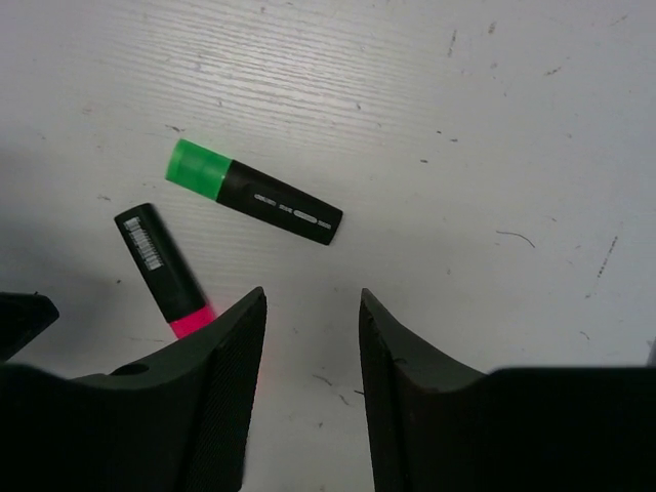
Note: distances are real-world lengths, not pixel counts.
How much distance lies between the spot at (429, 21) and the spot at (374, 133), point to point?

approx 0.070 metres

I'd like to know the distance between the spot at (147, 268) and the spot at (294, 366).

Close to 0.117 metres.

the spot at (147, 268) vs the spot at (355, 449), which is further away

That would be the spot at (355, 449).

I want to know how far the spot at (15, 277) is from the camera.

Maybe 0.256 metres.

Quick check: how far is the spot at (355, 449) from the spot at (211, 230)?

The distance is about 0.190 metres.

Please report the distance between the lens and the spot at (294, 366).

It's roughly 0.278 metres from the lens.

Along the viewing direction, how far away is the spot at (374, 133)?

About 0.244 metres from the camera.

